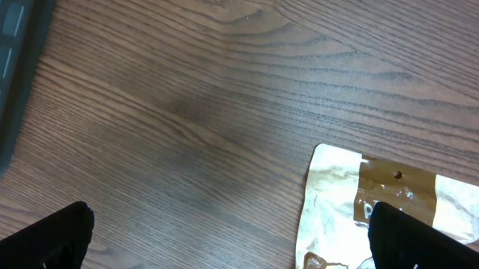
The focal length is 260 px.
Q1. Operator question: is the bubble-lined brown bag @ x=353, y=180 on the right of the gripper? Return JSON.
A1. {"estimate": true}

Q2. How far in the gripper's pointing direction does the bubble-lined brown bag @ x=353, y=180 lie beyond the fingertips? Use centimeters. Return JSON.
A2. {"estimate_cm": 13}

